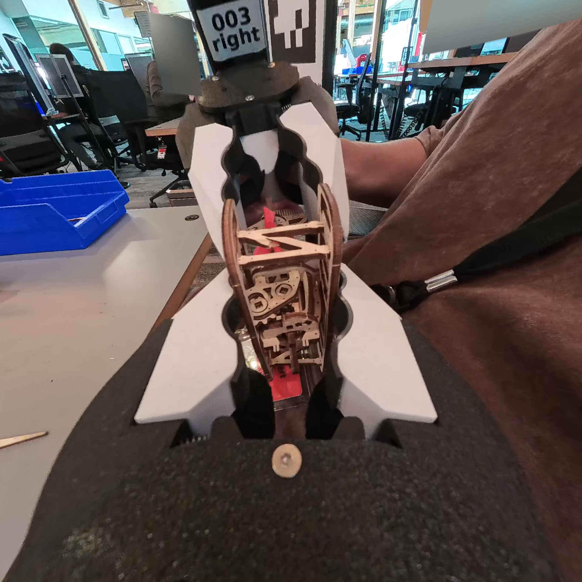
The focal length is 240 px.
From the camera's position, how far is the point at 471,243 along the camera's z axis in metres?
0.141

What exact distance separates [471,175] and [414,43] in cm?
394.0

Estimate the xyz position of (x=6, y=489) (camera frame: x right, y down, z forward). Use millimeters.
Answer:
(-241, 168, 207)

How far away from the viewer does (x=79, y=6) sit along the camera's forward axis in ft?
15.007

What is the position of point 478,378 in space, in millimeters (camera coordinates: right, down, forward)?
(80, 37, 104)

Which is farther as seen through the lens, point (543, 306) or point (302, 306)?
point (302, 306)

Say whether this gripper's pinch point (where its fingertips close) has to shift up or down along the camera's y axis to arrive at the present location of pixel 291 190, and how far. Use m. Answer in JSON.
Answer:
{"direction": "up", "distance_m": 0.065}

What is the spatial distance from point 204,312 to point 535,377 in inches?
4.89

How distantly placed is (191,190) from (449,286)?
5.568 feet

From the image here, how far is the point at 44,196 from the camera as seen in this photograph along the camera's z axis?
24.66 inches

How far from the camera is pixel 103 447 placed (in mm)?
55

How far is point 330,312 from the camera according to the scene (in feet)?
0.374

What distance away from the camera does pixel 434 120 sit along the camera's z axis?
92.05 inches

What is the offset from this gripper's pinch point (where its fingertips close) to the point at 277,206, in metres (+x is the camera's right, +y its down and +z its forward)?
(-0.011, -0.057, 0.052)

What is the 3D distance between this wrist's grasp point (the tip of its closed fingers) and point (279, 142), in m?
0.081

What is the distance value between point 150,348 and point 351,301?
7.7 centimetres

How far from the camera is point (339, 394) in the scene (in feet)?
0.238

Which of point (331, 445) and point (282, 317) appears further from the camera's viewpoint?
point (282, 317)

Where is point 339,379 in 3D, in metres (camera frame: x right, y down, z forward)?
(0.014, 0.026, 0.071)

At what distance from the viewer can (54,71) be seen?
7.338ft

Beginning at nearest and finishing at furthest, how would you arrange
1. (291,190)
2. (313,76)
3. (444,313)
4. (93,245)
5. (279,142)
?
(444,313), (279,142), (291,190), (313,76), (93,245)

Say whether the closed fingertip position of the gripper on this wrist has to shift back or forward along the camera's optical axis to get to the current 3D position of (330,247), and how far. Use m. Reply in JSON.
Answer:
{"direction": "back", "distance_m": 0.054}

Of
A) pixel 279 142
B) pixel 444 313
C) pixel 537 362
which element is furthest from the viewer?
pixel 279 142

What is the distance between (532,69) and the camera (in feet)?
0.456

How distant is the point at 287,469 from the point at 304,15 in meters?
0.522

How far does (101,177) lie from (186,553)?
2.601 ft

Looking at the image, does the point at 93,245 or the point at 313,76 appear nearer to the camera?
the point at 313,76
